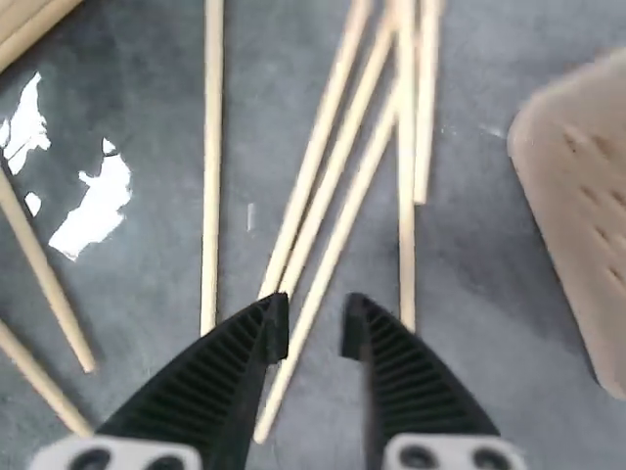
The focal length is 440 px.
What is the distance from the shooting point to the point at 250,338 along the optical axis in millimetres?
109

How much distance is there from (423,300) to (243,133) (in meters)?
0.100

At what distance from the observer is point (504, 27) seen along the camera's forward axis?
0.165 meters

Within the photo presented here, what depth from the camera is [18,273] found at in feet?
0.575

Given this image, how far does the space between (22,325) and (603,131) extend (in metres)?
0.219

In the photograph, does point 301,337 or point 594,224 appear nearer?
point 594,224

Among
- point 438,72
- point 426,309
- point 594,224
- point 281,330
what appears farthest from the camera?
point 426,309

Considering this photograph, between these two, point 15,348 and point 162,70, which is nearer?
point 162,70

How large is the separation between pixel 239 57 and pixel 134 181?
6.1 centimetres

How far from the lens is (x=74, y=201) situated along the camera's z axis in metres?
0.170

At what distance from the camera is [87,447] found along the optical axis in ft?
0.235

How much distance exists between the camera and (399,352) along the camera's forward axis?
10.4 centimetres

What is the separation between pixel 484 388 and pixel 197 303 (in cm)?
13.2

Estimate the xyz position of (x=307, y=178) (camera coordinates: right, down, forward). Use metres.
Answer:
(-0.006, -0.022, 0.170)

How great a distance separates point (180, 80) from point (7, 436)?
171mm

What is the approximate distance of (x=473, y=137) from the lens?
6.83 inches

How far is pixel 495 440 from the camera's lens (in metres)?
0.077

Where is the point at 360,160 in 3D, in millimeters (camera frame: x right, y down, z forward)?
(15, -29, 172)

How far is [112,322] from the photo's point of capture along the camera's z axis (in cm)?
18.3

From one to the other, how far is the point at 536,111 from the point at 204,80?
12.3 cm

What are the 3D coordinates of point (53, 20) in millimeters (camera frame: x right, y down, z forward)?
(-91, -73, 149)

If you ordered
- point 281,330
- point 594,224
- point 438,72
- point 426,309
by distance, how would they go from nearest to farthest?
point 281,330, point 594,224, point 438,72, point 426,309
